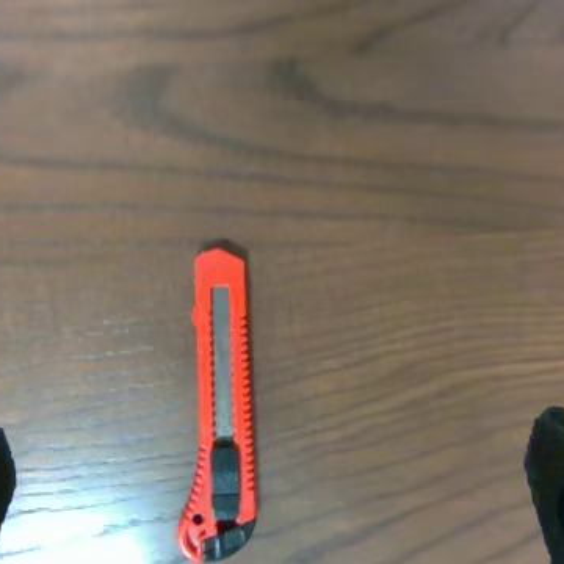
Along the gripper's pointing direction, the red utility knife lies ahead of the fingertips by 10.1 centimeters.
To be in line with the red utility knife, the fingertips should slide 1.4 centimeters left.
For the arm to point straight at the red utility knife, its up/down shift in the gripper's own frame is 12.9 centimeters down.
